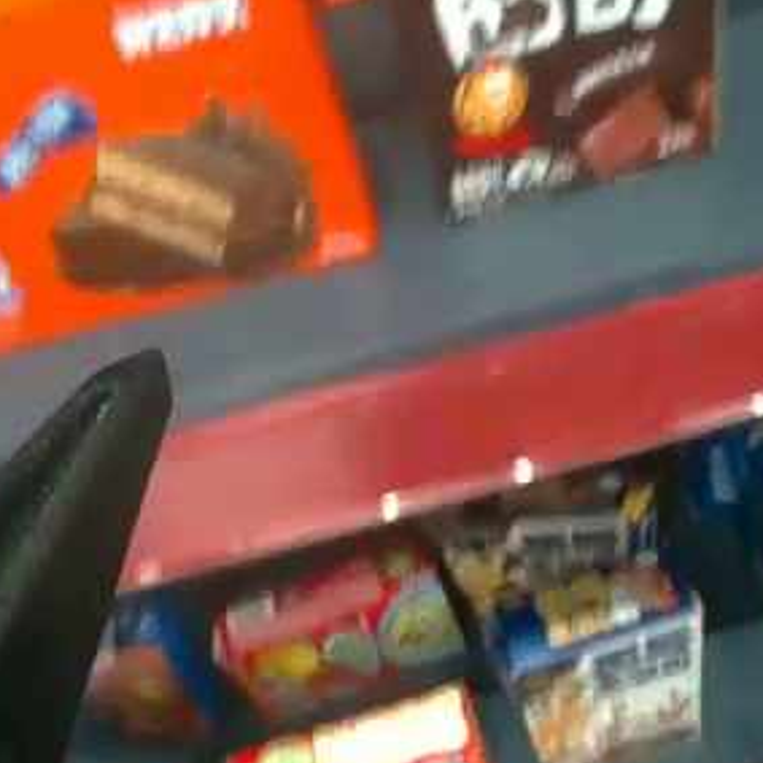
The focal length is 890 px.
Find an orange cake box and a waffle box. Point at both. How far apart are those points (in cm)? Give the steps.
Orange cake box: pixel (14, 149), depth ≈ 23.8 cm
Waffle box: pixel (559, 33), depth ≈ 24.6 cm
Gap in the image plane ≈ 15.2 cm
Depth gap = 24.6 - 23.8 = 0.8 cm
Distance = √(gap in the image plane² + depth gap²) = √(15.2² + 0.8²) = 15.2 cm
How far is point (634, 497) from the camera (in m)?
0.544
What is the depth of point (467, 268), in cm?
27.0
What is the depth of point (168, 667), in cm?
60.3
